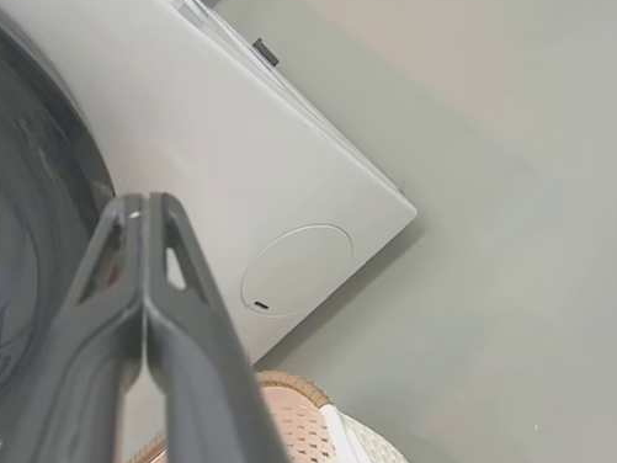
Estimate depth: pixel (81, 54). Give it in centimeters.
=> 37.1 centimeters.
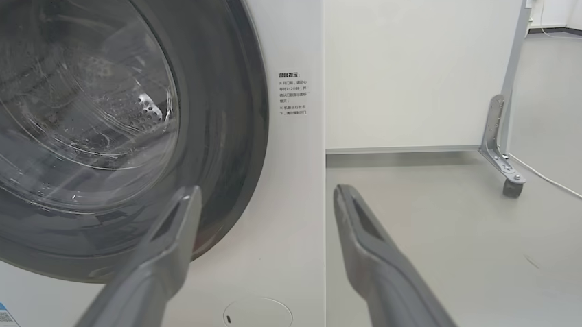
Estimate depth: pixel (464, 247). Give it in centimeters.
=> 78.5 centimeters.
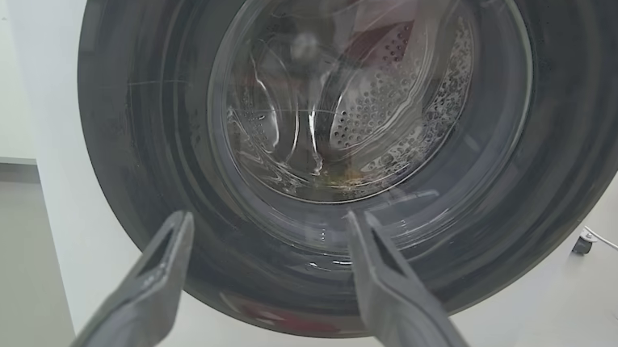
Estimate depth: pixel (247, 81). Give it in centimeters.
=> 37.7 centimeters.
